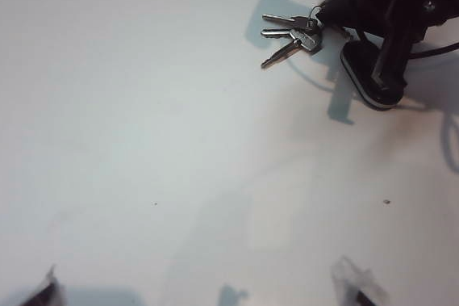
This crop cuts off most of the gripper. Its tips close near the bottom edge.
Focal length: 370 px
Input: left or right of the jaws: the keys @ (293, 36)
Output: right
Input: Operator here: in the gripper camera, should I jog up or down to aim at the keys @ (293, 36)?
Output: up
